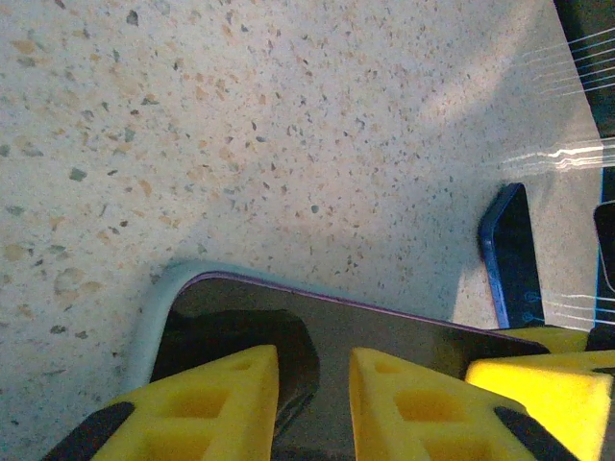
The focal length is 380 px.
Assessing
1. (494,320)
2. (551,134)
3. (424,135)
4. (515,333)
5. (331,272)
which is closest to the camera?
(331,272)

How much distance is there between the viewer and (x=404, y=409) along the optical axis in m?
0.07

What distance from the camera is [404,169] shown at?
0.17m

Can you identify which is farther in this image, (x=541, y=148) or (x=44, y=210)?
(x=541, y=148)

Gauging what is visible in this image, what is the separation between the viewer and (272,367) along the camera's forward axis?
8.3cm

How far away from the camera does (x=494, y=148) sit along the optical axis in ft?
0.84

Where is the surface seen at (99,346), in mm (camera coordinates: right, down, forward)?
(-47, 26, 84)

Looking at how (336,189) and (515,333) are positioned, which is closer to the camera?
(336,189)

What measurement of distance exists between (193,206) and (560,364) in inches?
4.85

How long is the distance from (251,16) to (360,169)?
68 mm

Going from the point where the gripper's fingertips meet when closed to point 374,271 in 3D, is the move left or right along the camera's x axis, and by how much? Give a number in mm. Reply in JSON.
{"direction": "right", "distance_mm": 27}

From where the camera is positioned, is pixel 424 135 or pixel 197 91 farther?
pixel 424 135

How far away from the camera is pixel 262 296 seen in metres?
0.10

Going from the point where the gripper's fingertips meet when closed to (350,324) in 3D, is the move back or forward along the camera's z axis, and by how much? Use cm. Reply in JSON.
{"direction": "forward", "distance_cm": 2.6}

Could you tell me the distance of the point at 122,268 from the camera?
0.288ft

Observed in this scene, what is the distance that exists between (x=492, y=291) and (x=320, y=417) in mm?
179

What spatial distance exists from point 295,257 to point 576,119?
1.589 ft

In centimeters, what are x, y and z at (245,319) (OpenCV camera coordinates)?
(-1.6, 2.3, 9.5)

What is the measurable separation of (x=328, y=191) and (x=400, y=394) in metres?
0.08

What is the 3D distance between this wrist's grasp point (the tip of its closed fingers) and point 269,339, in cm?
1.4

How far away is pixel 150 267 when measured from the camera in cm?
9.2

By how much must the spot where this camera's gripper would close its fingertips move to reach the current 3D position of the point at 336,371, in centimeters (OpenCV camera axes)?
(0.8, 1.0, 2.4)

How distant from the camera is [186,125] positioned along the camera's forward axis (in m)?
0.10

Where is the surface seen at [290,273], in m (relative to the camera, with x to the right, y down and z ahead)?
(-0.006, 0.014, 0.125)

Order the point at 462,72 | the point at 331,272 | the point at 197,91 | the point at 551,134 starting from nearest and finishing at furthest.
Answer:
the point at 197,91
the point at 331,272
the point at 462,72
the point at 551,134

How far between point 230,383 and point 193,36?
3.46 inches

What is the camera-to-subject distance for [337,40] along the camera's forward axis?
141 mm
